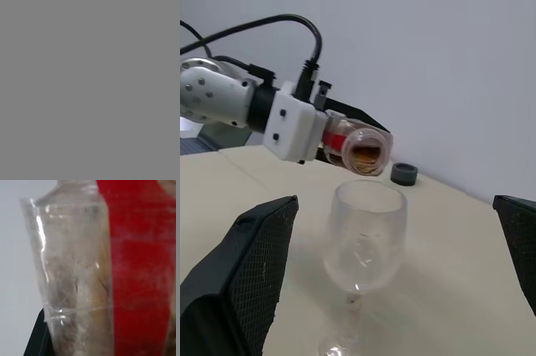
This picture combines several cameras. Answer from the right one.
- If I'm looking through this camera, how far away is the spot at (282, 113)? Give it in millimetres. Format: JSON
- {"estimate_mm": 238}
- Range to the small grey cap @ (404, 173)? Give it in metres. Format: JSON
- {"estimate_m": 0.651}
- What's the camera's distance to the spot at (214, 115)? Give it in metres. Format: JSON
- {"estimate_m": 0.262}
